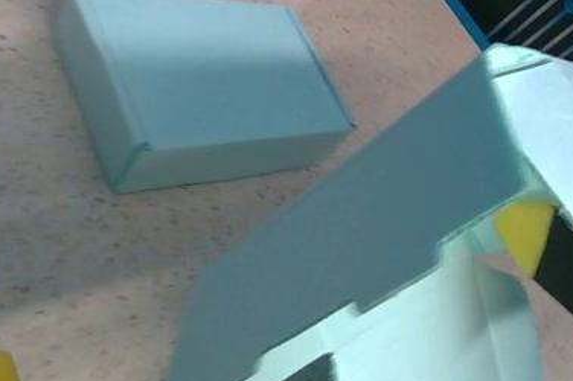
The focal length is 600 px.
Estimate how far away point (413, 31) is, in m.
0.59
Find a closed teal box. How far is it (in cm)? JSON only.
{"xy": [197, 92], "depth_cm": 31.4}
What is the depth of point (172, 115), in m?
0.30
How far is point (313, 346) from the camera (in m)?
0.19
